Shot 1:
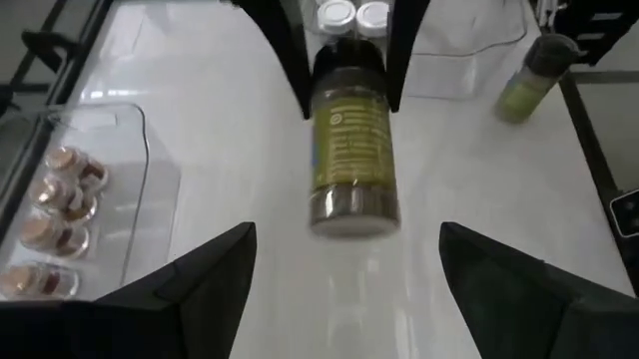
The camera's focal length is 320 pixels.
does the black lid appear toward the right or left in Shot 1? right
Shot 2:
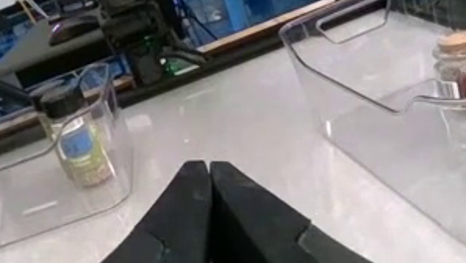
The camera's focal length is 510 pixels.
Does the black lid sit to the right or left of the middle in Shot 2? left
